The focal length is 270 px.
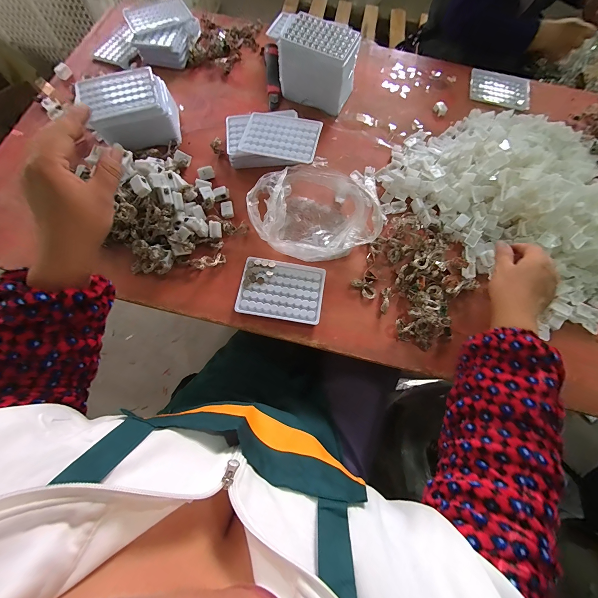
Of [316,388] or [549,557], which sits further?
[316,388]

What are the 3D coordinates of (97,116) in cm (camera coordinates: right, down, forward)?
(-33.1, -29.9, 43.8)

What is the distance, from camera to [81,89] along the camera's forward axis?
1.496ft

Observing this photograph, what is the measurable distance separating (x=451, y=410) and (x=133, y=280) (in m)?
0.496

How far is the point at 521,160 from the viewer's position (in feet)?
1.498

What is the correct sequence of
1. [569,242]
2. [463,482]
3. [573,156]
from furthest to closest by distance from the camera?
[573,156]
[569,242]
[463,482]

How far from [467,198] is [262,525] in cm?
54.6

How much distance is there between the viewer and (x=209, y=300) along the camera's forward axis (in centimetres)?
42.3

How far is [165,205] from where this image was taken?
0.412m

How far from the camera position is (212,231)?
442 mm

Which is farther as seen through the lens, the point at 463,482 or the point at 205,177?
the point at 205,177

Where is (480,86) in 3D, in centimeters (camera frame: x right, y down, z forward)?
(40.7, -47.7, 59.8)

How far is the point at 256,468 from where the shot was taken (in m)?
0.259

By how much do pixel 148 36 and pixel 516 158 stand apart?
0.761 meters

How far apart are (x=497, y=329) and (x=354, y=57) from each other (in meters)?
0.543

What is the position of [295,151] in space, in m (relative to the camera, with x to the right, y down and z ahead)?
(-0.005, -0.249, 0.450)

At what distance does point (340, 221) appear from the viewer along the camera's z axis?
47.3 centimetres

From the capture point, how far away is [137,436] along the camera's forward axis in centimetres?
24.4

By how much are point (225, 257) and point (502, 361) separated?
40.6 cm

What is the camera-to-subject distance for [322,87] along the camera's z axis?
0.508 metres

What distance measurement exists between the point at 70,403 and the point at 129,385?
0.619 meters

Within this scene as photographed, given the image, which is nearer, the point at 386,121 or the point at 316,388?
the point at 316,388

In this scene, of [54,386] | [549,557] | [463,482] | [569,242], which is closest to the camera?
[549,557]
